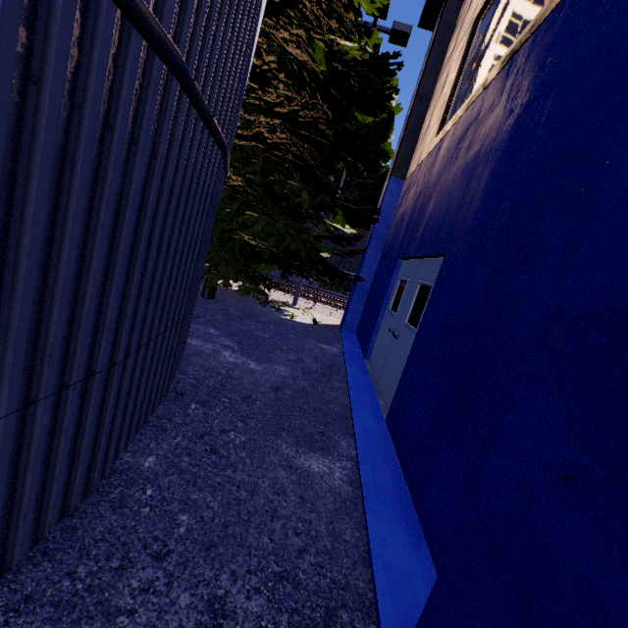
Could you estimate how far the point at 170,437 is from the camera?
298 cm

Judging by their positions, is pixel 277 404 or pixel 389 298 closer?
pixel 277 404

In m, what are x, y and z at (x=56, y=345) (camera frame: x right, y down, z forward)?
(-1.23, 0.15, 1.50)

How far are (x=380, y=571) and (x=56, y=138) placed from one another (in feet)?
9.96

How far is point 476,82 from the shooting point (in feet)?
18.4

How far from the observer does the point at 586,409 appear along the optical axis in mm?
986

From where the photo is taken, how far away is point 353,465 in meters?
3.39

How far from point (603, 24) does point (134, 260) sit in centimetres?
371

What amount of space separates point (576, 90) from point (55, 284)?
144 inches

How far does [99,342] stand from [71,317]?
0.31m

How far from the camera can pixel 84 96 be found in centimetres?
126

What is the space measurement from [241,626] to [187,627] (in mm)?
280

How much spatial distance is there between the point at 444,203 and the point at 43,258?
5031 millimetres

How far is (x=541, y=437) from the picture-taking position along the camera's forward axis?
1.12 metres

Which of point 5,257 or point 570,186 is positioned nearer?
point 5,257

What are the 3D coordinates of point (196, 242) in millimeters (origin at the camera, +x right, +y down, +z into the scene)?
(-1171, -711, 3137)

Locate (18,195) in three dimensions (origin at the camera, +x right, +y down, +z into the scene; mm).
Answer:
(-1055, -422, 1120)

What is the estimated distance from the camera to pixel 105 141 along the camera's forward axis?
4.68 ft

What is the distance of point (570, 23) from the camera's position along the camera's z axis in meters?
2.78

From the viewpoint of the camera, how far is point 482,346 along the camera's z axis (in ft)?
8.59

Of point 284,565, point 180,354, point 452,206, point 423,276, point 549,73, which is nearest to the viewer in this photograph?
point 284,565

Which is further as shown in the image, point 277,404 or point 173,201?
point 277,404

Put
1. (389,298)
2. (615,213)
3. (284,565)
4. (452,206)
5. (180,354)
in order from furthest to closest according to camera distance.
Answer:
(389,298) > (452,206) > (180,354) > (284,565) > (615,213)
